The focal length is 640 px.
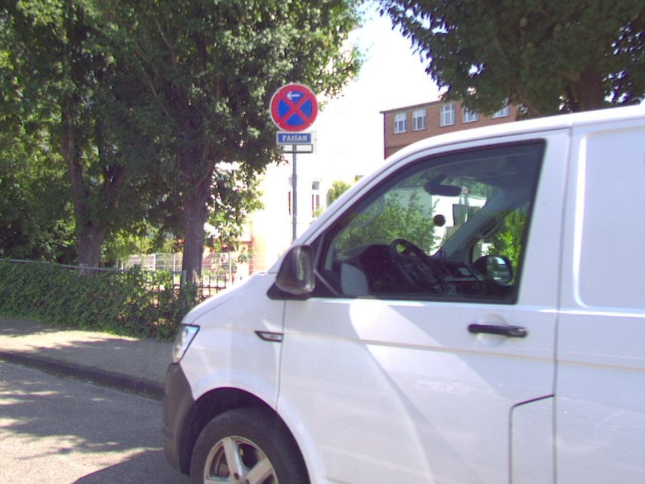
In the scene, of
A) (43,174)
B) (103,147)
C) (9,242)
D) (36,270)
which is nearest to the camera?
(103,147)

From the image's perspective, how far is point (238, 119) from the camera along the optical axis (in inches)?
415

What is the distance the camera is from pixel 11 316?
11.2 metres

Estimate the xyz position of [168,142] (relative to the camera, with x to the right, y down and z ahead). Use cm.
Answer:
(-245, -153, 983)

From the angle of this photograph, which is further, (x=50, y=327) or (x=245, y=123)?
(x=50, y=327)

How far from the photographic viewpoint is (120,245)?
11841 mm

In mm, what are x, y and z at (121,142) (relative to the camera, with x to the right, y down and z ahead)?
(-3390, -1623, 10312)

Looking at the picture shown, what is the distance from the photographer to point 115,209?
12106 mm

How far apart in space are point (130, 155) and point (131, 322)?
3.05 metres

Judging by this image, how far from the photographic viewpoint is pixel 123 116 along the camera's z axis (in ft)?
37.3

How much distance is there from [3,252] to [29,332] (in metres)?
6.43

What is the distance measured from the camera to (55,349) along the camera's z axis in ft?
33.3

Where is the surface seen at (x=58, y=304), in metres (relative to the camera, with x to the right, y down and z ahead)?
(-4.55, 1.05, 10.55)

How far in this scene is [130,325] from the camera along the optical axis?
930 cm

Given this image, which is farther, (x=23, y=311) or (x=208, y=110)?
(x=23, y=311)

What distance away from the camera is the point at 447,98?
6.35 m

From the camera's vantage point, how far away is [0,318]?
11.5m

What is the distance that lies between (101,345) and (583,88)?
297 inches

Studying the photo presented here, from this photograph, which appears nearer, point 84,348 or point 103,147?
point 84,348

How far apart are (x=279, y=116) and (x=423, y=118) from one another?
56.9m

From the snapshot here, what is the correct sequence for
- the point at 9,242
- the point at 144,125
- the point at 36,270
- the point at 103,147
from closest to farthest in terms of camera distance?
the point at 144,125 < the point at 103,147 < the point at 9,242 < the point at 36,270

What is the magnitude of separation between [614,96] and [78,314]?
8.14 metres

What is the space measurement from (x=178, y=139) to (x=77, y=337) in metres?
3.54
